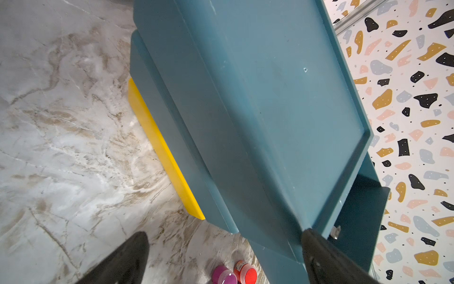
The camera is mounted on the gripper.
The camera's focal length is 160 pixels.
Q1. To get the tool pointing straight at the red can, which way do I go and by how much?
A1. Right 38 millimeters, down 232 millimeters

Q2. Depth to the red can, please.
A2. About 290 millimeters

